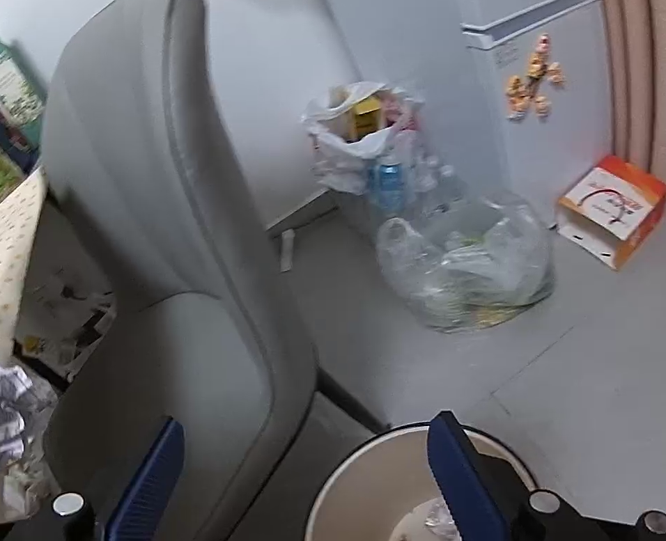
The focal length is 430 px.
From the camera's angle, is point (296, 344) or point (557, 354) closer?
point (296, 344)

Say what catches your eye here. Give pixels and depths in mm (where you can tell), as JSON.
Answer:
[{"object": "orange-and-white box", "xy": [614, 208], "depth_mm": 857}, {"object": "white trash bin", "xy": [338, 532], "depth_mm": 420}, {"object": "fridge", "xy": [533, 58], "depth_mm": 691}, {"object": "clear plastic bag", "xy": [467, 267]}]

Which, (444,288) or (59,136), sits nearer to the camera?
(59,136)

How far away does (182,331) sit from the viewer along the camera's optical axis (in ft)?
2.025

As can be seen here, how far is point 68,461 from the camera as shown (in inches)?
20.44

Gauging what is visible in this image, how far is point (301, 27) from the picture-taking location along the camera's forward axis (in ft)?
3.335

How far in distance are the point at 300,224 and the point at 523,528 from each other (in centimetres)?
133.2

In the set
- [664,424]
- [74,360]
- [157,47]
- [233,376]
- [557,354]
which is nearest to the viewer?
[157,47]

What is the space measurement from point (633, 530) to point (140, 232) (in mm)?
676

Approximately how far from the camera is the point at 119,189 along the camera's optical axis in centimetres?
57.7

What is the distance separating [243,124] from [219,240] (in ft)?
2.818

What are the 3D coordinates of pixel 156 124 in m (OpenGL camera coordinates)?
(-0.135, 0.117, -0.301)

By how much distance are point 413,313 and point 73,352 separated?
1022mm

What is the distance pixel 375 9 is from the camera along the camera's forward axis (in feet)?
2.714

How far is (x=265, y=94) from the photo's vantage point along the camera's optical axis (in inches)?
42.80

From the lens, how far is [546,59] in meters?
0.701

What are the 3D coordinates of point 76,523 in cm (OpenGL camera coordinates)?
(-4.9, -4.8, -6.1)

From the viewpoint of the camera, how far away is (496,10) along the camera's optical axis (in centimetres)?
60.5
